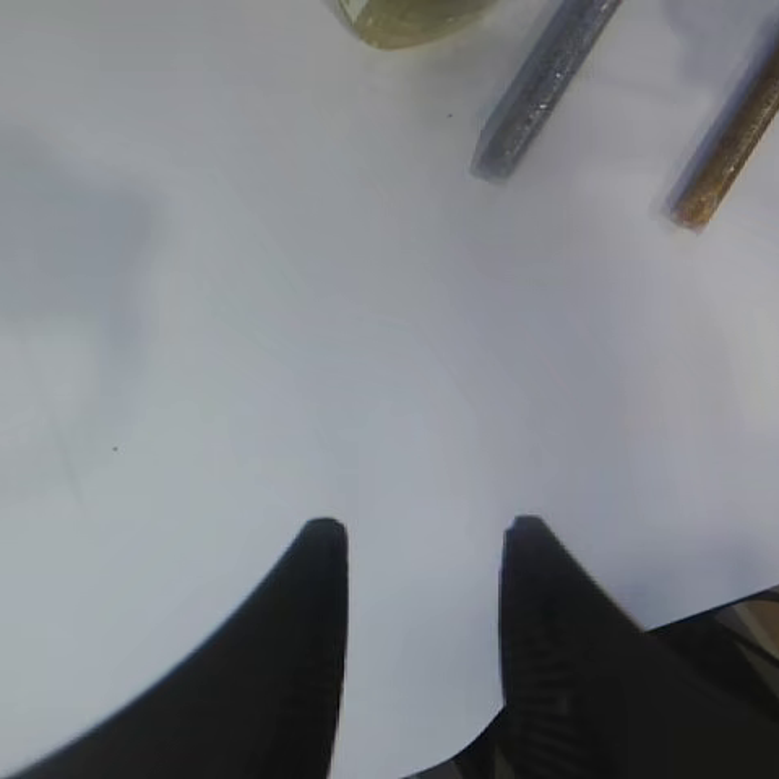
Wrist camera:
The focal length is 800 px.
- jaw alignment to the silver glue tube @ [557, 57]: Right by 52 mm, up by 72 mm
- jaw alignment to the gold glue tube @ [776, 80]: Right by 146 mm, up by 62 mm
